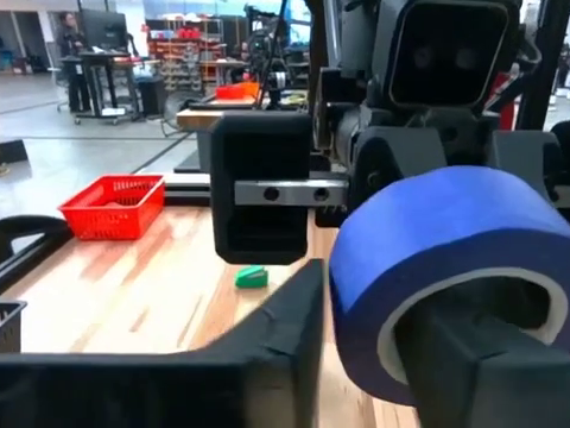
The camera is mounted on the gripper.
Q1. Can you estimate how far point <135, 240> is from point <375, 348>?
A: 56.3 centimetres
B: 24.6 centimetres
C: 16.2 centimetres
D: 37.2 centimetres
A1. A: 56.3 centimetres

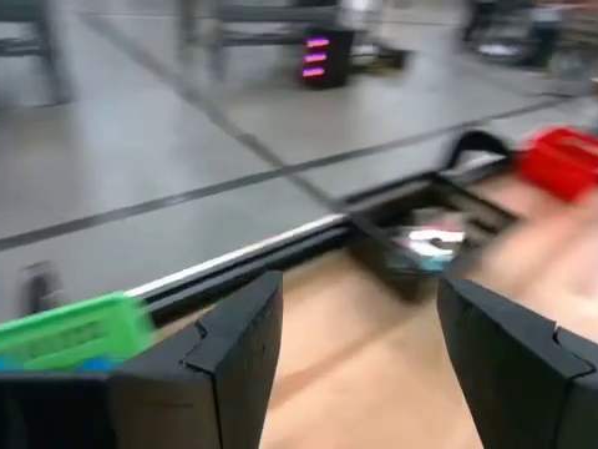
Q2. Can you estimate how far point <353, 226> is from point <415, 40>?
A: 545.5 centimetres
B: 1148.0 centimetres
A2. A: 545.5 centimetres

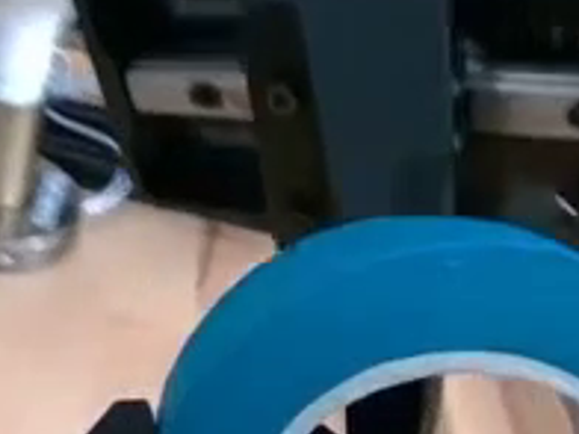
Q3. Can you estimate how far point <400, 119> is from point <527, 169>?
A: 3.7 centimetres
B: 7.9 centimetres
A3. A: 3.7 centimetres

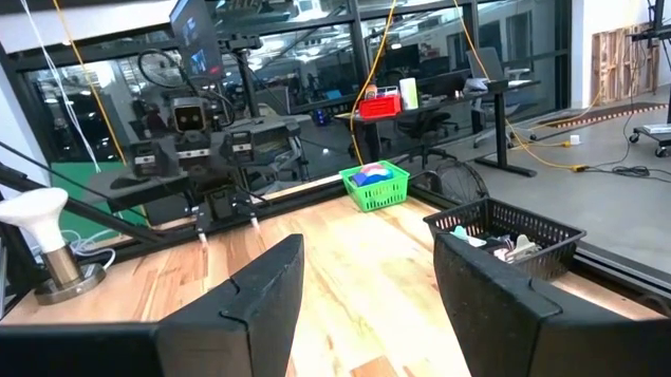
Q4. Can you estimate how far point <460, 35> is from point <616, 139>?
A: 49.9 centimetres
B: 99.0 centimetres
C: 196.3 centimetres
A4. C: 196.3 centimetres

